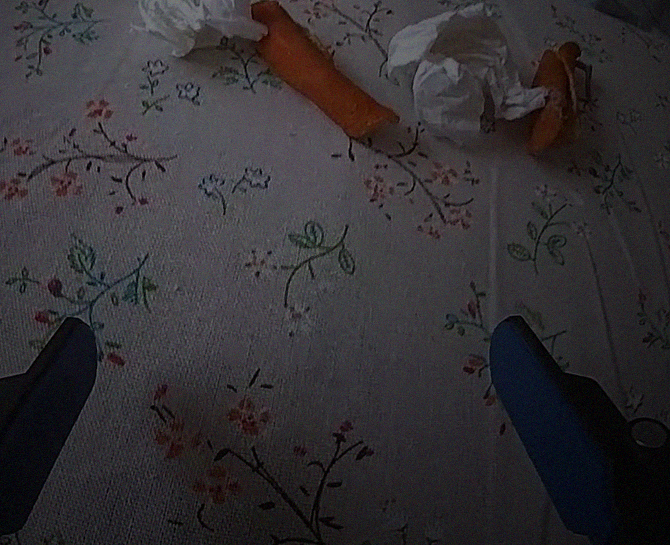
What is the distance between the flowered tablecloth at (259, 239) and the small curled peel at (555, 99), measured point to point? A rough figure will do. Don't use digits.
One hundred twenty-nine millimetres.
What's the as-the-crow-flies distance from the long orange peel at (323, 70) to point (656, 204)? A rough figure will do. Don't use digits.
One hundred sixty-seven millimetres.
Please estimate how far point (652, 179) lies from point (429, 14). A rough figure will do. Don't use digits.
One hundred forty-three millimetres.
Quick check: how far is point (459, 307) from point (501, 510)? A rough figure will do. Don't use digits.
Sixty-five millimetres.
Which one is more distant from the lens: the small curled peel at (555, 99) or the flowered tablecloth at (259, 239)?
The small curled peel.
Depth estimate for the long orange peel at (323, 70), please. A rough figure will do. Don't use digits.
One hundred eighty millimetres.
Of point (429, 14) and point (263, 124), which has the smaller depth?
Point (263, 124).
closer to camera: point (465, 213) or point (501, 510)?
Point (501, 510).
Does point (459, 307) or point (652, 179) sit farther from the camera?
Point (652, 179).
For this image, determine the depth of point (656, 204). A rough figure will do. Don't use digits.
Two hundred fourteen millimetres.
